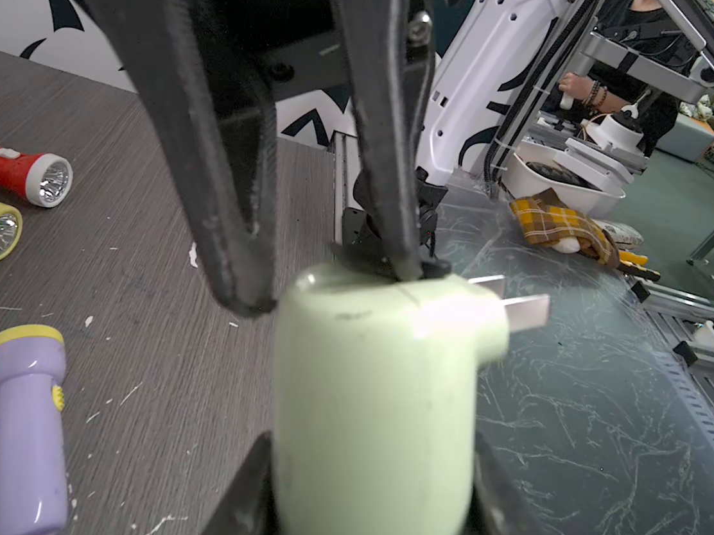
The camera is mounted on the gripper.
A string stretched from pixel (558, 283) to pixel (452, 153) would measure 13.7 inches.
Pixel (558, 283) has a depth from the camera of 25.6 inches.
From the viewpoint of this photo, pixel (650, 432) is 19.9 inches away.
Pixel (452, 153) appears at a camera distance of 15.8 inches.
The nearer to the camera, of pixel (644, 362) and pixel (408, 192), is pixel (408, 192).
